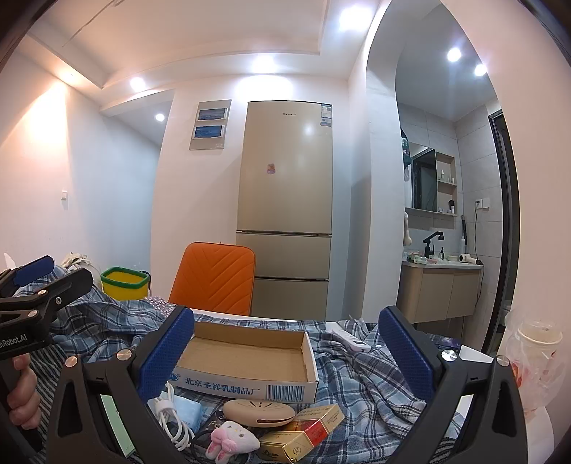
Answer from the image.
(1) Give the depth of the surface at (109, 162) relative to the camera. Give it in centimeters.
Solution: Roughly 219.1 centimeters from the viewpoint.
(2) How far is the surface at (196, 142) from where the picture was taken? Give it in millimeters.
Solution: Its depth is about 1738 millimeters.
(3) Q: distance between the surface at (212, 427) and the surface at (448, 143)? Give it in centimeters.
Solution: That's roughly 259.6 centimeters.
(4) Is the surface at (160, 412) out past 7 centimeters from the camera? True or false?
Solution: True.
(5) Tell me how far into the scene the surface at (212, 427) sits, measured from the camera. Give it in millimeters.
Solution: 160 millimeters, roughly.
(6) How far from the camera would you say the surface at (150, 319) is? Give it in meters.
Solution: 0.399 meters from the camera.
